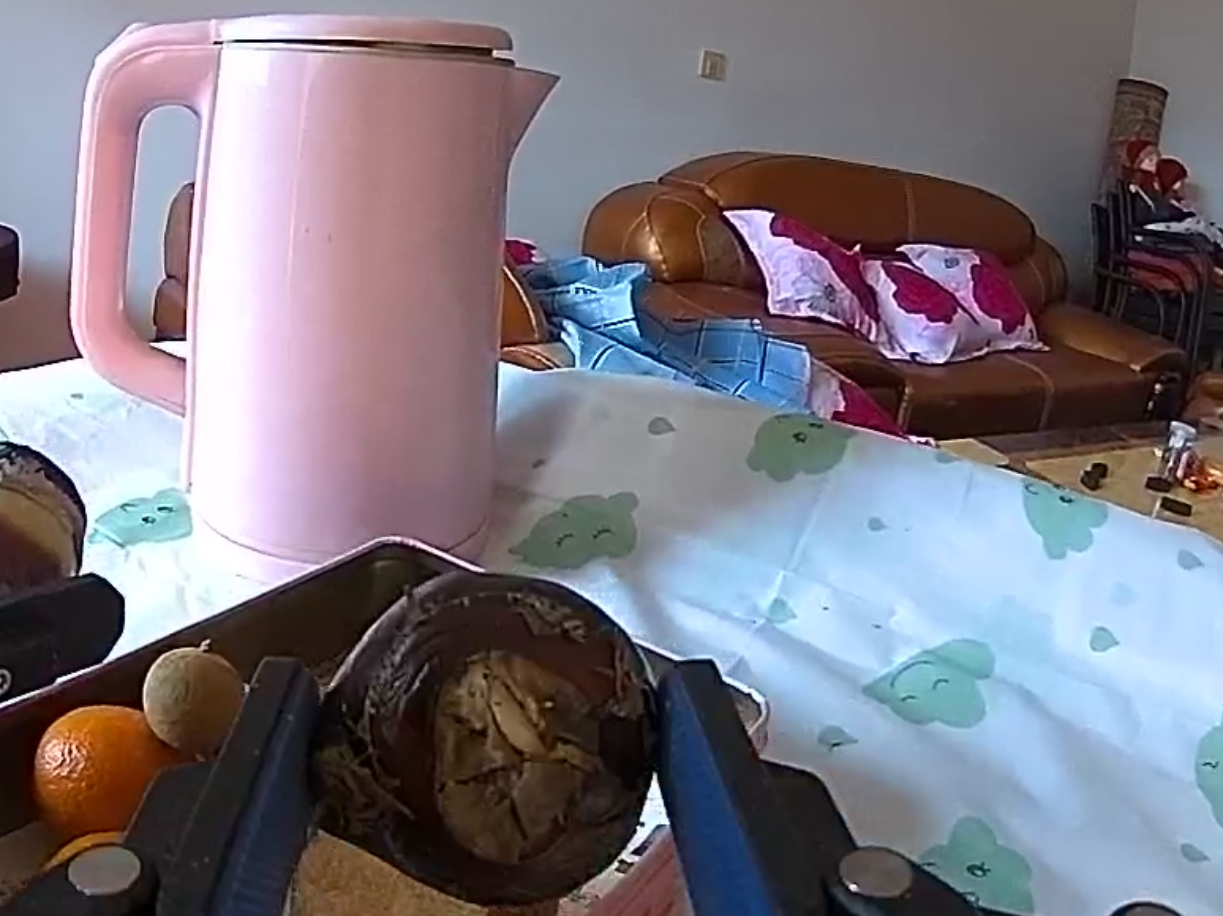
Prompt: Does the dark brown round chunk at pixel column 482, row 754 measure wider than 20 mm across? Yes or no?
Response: yes

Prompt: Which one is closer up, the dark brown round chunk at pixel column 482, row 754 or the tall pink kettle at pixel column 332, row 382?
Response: the dark brown round chunk

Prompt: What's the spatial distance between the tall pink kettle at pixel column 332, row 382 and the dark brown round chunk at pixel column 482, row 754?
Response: 28.0 cm

